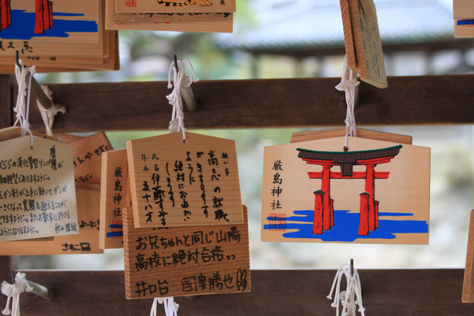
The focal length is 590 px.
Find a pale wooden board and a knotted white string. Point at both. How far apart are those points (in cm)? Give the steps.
Pale wooden board: at (346, 194), depth ~ 49.6 cm
Knotted white string: at (350, 100), depth ~ 50.0 cm
Offset in the image plane ~ 7.9 cm
Depth offset = 50.0 - 49.6 = 0.4 cm
Straight-line distance = sqrt(offset in the image plane**2 + depth offset**2) = sqrt(7.9**2 + 0.4**2) = 7.9 cm
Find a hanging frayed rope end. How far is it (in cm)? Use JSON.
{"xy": [50, 111], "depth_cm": 56.2}
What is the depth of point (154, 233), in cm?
45.1
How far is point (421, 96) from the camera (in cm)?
55.1
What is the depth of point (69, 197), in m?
0.51
